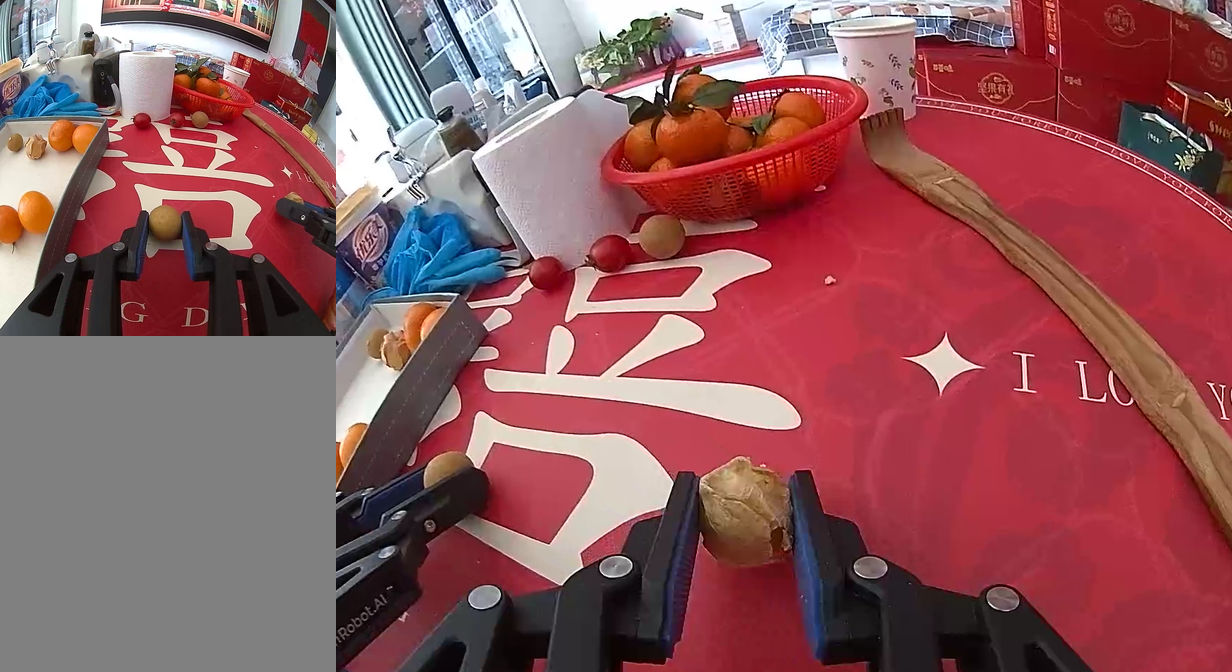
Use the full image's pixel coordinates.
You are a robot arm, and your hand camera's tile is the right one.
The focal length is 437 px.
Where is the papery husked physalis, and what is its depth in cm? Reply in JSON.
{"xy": [744, 515], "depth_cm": 10.1}
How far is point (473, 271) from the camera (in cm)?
28.2
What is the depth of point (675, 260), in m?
0.235
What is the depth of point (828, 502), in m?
0.129
